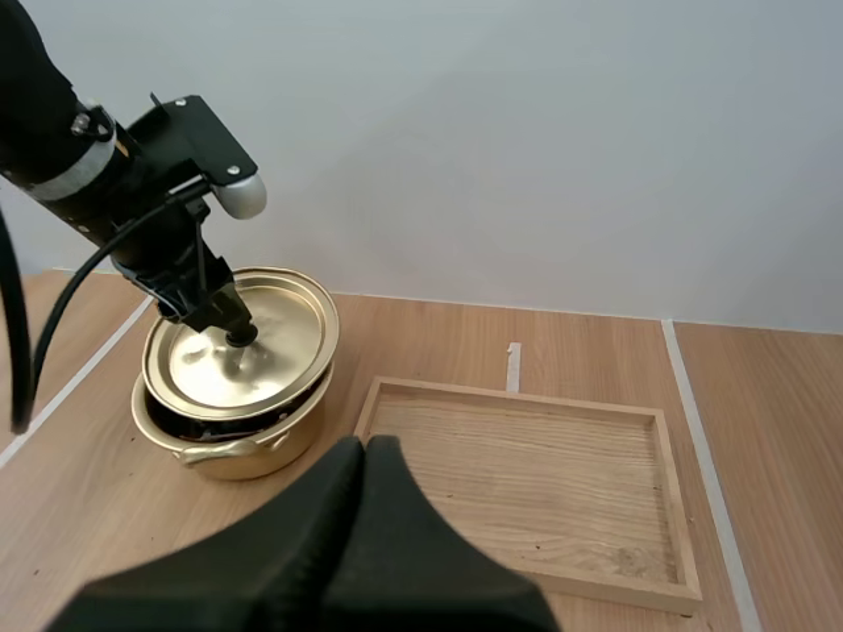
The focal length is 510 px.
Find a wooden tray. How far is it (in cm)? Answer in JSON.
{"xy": [560, 487], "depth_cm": 40.9}
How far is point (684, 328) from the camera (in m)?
0.555
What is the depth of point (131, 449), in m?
0.462
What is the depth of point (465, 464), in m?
0.428
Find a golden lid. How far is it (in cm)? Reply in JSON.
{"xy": [208, 381], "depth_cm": 41.9}
